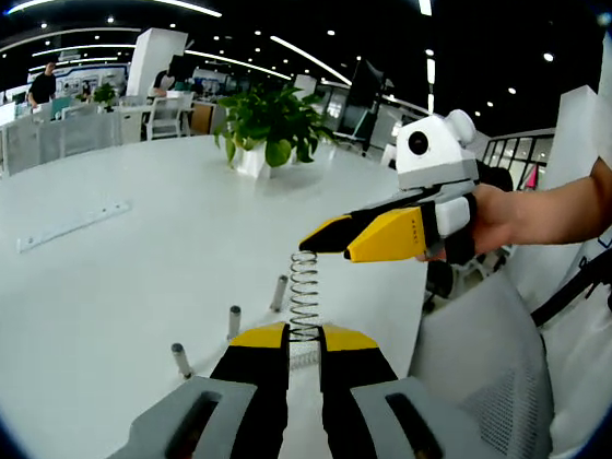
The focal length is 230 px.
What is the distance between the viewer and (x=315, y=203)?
2.143 ft

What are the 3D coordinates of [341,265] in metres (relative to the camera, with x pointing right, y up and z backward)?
(0.068, -0.067, -0.433)

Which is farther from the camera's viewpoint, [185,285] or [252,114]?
[252,114]

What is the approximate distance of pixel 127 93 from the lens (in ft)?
12.320

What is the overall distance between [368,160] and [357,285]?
150.8 cm

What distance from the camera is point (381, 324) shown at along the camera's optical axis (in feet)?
1.059

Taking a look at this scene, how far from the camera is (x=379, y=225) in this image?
136 mm

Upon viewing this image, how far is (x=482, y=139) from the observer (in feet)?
14.575

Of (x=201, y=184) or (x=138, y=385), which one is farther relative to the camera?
(x=201, y=184)

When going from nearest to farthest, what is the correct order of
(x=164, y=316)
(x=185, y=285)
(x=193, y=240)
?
(x=164, y=316) < (x=185, y=285) < (x=193, y=240)

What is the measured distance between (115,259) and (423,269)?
62.6 centimetres

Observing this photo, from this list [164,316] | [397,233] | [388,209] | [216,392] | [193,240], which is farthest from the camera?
[193,240]

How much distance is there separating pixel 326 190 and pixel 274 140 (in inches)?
10.03

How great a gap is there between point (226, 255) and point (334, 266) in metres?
0.196

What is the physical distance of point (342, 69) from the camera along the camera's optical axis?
194.25 inches

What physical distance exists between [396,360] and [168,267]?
0.358 meters

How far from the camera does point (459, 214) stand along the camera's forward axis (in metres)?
0.138

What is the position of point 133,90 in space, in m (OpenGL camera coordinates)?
(-4.157, 3.409, -3.662)

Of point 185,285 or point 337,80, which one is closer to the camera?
point 185,285

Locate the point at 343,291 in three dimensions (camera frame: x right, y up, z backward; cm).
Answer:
(6.3, -10.2, -37.0)

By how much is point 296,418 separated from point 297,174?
2.605ft

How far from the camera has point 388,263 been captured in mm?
480

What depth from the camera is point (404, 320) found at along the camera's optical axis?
339 millimetres
